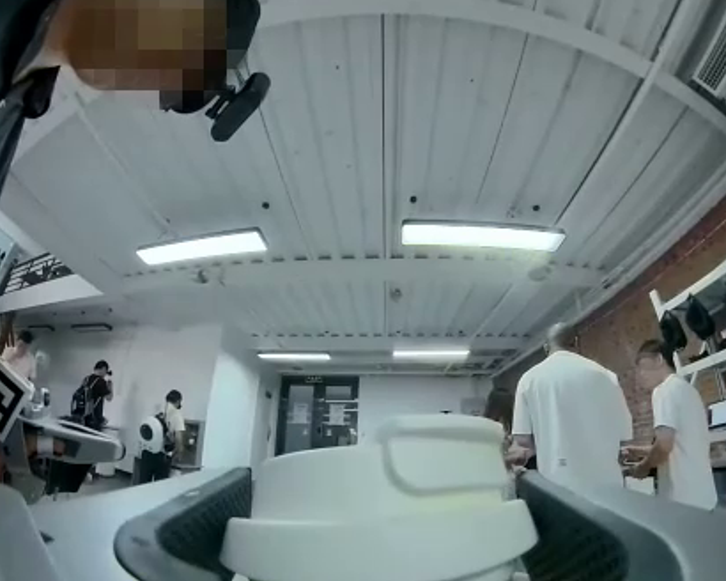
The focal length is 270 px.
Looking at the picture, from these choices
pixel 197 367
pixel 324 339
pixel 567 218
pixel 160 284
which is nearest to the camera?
pixel 567 218

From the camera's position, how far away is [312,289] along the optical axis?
10.874ft

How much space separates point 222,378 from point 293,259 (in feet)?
7.61

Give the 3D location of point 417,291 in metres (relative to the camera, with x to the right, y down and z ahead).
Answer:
(0.660, 0.002, 3.270)

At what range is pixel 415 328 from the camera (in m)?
4.19

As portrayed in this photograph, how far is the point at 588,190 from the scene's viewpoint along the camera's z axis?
65.22 inches

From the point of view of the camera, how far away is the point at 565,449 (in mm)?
749

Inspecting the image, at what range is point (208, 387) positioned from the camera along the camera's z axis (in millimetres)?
3421

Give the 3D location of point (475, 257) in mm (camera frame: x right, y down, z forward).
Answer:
(1154, -366, 2672)

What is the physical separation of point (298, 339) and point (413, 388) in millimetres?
2440

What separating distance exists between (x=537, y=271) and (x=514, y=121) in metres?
1.25

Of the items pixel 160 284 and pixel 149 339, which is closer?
pixel 160 284

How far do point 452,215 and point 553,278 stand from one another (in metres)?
1.44

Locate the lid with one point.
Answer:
(378,523)

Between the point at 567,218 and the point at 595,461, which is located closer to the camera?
the point at 595,461

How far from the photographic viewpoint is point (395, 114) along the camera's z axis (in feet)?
5.11

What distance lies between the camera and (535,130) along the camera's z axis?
148.9 cm

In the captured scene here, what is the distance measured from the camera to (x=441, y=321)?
3.96 meters
